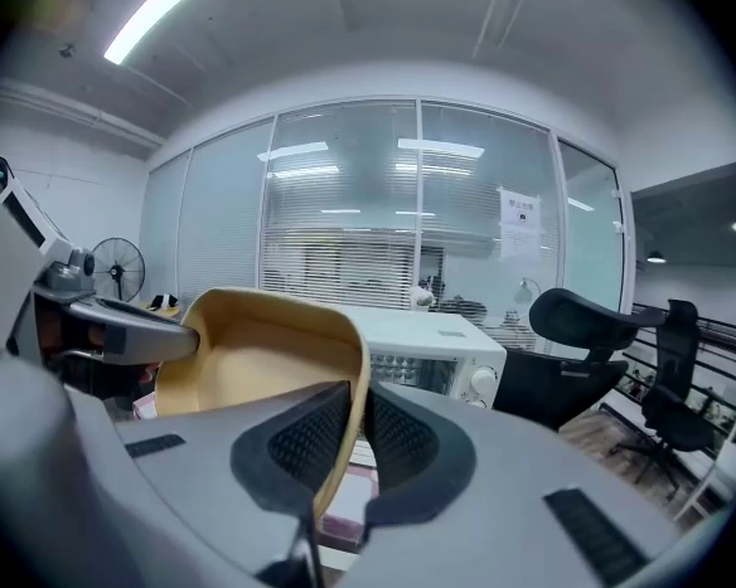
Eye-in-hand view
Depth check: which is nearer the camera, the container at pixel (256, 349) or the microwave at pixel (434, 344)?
The container
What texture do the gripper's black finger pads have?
They have a textured, grid-like pattern of small bumps or dimples.
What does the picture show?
A wrist camera view of a gripper at the rim of a yellow bin-like container, with a white appliance, office chairs and a glass-walled room behind it.
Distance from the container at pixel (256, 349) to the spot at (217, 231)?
164 cm
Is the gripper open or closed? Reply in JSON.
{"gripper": "closed"}
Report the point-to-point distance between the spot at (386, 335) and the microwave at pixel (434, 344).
8 cm
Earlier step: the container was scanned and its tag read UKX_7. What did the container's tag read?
UKX_7
